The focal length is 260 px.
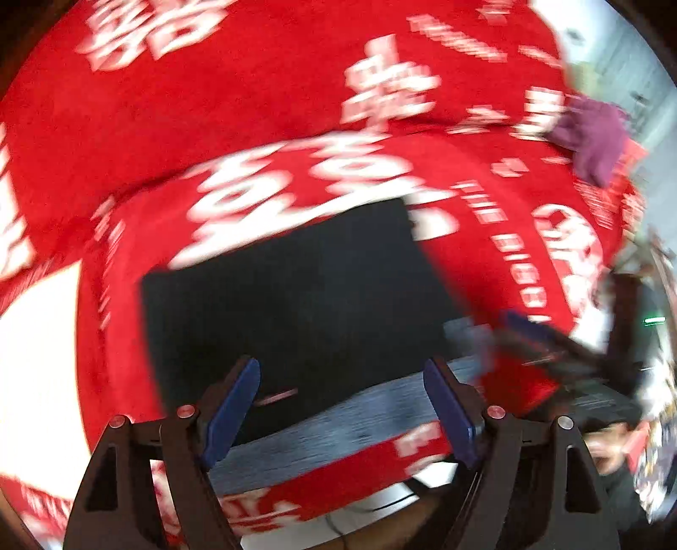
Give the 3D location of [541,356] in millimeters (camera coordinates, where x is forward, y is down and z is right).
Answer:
(138, 48, 141)

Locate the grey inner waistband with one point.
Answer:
[338, 423]

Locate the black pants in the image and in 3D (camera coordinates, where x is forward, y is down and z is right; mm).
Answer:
(292, 292), at (258, 5, -48)

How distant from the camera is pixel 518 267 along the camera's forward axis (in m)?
0.333

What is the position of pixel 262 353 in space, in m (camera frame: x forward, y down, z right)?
(0.228, 0.060, -0.071)

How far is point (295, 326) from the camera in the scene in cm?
24.4

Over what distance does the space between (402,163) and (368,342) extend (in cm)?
32.6

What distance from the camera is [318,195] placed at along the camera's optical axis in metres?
0.345

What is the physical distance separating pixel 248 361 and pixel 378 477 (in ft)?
0.701

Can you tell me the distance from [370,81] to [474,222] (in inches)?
11.97

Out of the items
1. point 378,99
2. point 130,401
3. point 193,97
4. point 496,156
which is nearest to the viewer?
point 130,401

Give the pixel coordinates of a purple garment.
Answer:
(592, 140)

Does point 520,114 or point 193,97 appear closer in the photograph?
point 193,97

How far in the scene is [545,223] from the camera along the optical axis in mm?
422

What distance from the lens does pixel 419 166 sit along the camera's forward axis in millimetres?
412

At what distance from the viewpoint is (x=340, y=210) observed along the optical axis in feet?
1.087

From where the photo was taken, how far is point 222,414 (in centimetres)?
7.6

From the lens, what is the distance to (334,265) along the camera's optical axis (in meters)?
0.278

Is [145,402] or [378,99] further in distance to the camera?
[378,99]

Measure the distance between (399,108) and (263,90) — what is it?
0.888ft

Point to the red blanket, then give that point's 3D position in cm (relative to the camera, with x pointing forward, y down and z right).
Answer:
[237,105], at (30.0, -27.2, -15.3)
